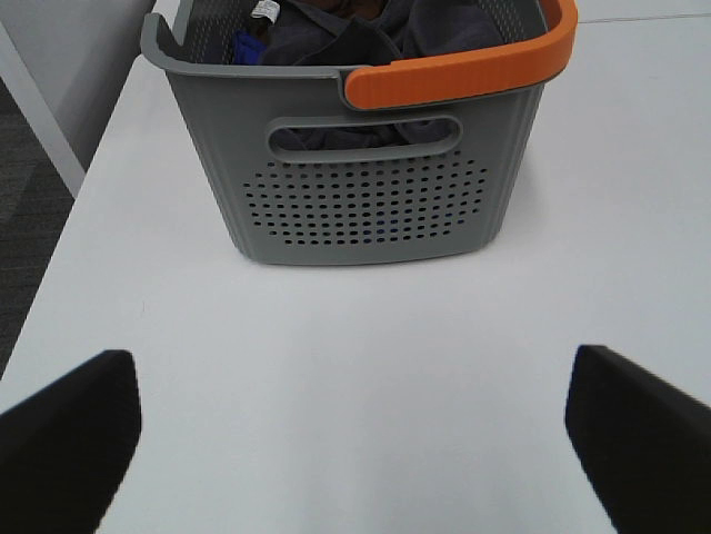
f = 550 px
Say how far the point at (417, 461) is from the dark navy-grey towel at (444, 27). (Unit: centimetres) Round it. around 38 centimeters
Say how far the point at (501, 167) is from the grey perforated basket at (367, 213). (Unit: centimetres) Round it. around 10 centimeters
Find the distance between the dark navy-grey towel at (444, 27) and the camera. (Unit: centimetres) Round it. around 51 centimeters
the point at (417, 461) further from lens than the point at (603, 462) yes
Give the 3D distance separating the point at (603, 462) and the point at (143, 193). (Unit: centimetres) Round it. around 50 centimeters
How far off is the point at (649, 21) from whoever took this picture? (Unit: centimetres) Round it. around 68 centimeters
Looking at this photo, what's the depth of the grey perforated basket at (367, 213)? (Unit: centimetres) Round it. around 40 centimeters
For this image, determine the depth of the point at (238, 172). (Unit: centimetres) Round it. around 37 centimeters
